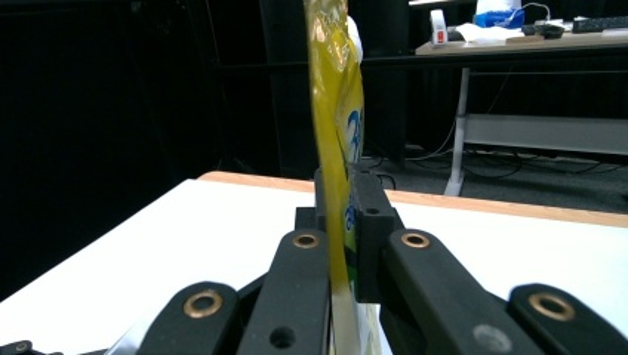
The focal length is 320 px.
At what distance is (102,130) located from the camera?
42.62 inches

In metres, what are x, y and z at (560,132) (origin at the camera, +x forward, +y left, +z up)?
(1.397, -1.081, 0.196)

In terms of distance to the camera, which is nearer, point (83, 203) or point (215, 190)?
point (215, 190)

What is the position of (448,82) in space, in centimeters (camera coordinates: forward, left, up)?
(178.7, -74.9, 53.0)

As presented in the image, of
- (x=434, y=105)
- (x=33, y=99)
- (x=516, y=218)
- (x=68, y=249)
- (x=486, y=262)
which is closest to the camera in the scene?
(x=486, y=262)

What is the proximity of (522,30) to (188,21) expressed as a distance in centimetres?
125.4

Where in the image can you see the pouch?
(333, 111)

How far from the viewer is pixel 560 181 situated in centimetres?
162.8

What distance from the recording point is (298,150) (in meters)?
1.613

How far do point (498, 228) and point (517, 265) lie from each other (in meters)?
0.062

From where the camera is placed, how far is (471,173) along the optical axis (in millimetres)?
1793

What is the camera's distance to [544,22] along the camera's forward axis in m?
1.233

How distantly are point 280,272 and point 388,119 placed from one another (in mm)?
1684

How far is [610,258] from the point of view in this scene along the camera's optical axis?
0.323 meters

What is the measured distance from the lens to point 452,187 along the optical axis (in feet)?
5.375

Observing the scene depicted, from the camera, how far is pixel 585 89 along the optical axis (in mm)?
1473

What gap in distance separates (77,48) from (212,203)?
865 millimetres

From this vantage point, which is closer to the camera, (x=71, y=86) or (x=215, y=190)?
(x=215, y=190)
